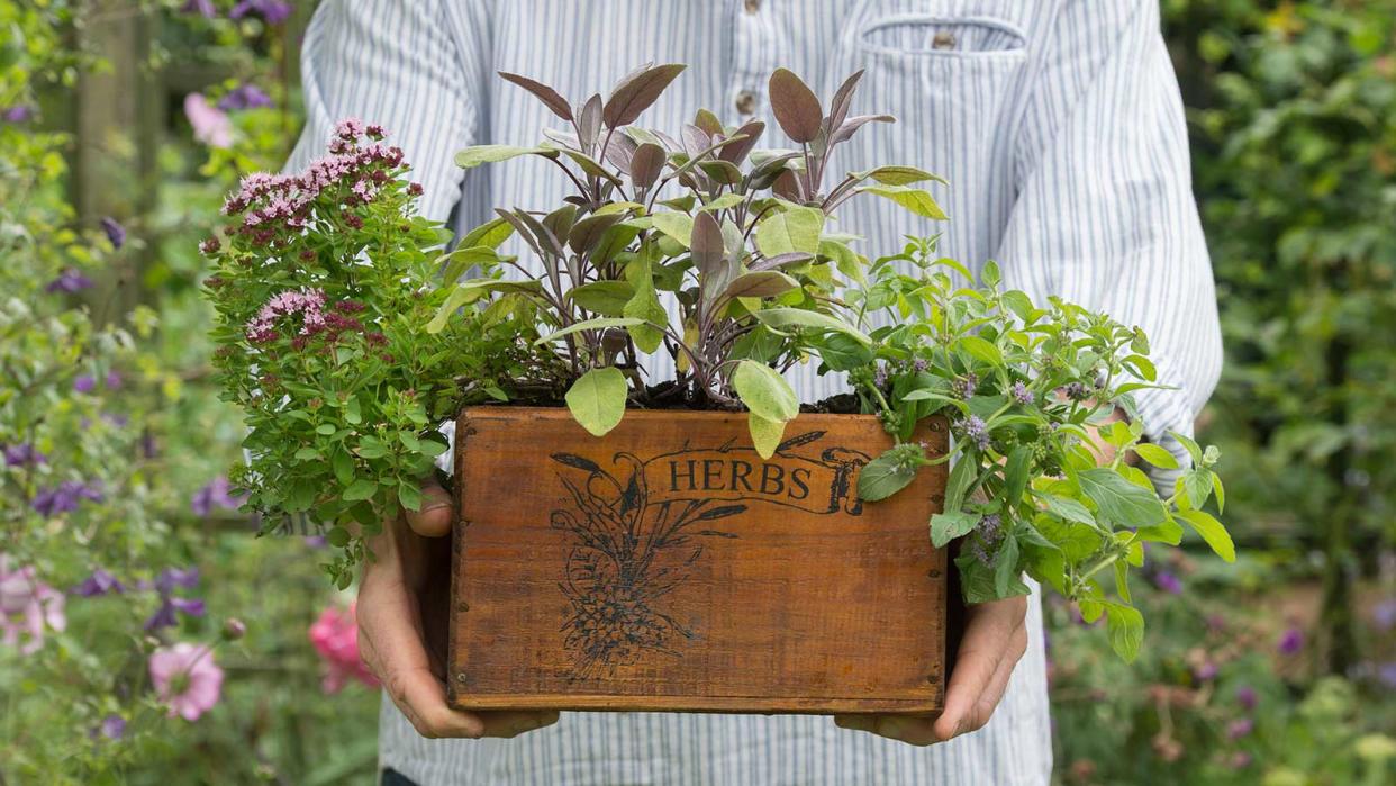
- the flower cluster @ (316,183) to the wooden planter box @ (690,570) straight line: 0.3 m
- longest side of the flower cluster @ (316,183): 0.1 m
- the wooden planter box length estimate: 0.3 m
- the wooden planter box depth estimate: 1.3 m
